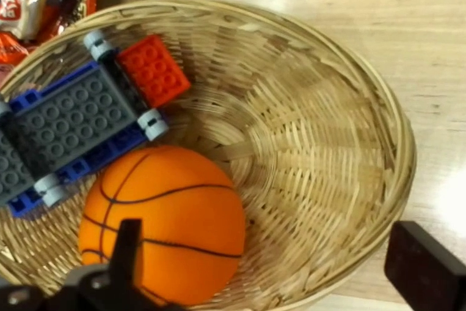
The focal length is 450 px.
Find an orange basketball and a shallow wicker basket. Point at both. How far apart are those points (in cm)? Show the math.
Orange basketball: pixel (165, 187), depth ≈ 20.5 cm
Shallow wicker basket: pixel (287, 112), depth ≈ 23.7 cm
Gap across the image ≈ 7.5 cm
Depth gap = 23.7 − 20.5 = 3.2 cm
Straight-line distance = √(gap across the image² + depth gap²) = √(7.5² + 3.2²) = 8.2 cm
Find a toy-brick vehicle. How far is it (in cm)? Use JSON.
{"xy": [49, 136], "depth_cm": 20.8}
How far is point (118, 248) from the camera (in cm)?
13.2
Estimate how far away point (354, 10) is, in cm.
23.0
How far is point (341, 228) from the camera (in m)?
0.207
